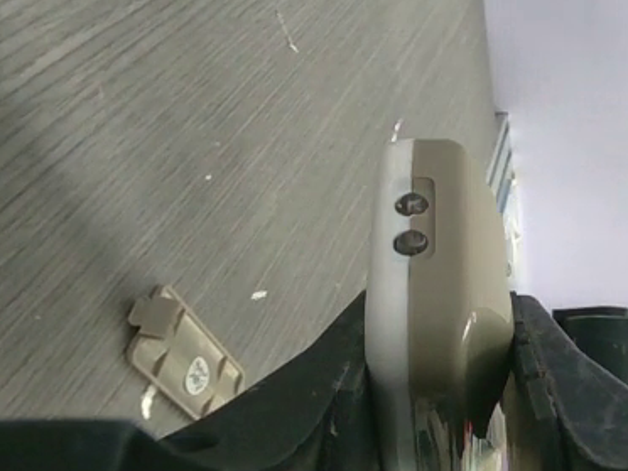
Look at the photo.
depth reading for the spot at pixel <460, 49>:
539 millimetres.
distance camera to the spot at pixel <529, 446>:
87 millimetres.
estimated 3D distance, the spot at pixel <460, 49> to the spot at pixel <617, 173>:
279 millimetres.
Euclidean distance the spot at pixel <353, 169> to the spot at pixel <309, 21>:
76 millimetres.
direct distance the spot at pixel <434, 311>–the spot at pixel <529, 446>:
22 millimetres.
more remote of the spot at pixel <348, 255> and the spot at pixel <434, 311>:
The spot at pixel <348, 255>.
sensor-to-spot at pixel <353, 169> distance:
345 millimetres.
